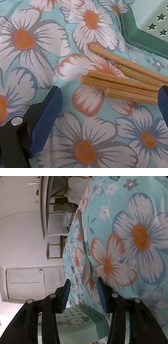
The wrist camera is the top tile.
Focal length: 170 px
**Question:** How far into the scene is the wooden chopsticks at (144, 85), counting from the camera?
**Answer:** 5.6 inches

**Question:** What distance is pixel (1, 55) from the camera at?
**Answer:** 4.0 inches

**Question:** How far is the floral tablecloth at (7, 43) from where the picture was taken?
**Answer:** 4.1 inches

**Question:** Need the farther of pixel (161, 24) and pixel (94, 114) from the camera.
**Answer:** Pixel (161, 24)

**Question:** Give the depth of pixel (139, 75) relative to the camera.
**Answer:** 6.0 inches

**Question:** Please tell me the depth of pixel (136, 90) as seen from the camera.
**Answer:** 5.4 inches

